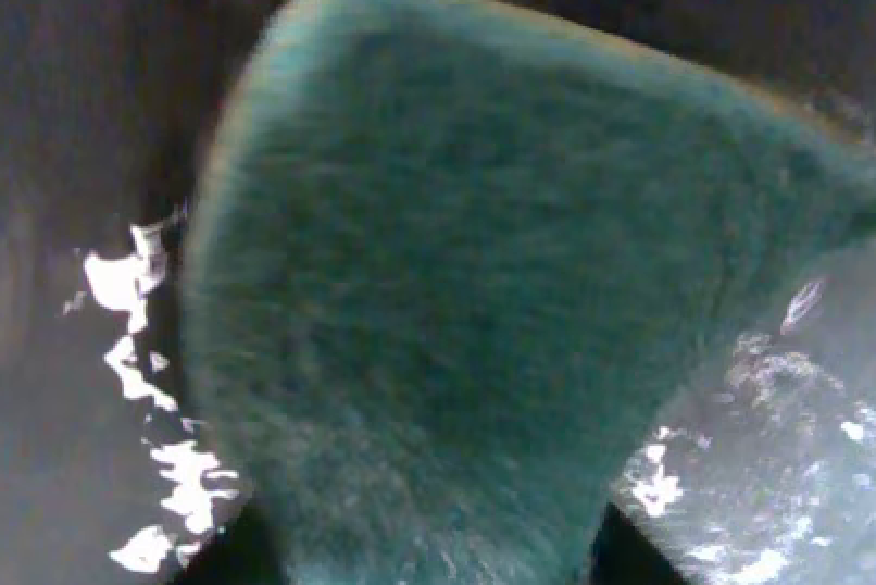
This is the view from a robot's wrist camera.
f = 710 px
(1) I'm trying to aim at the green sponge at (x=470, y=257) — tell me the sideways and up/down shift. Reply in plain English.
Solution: To point right at the green sponge at (x=470, y=257), I need to shift 0.5 cm right and 3.9 cm up.
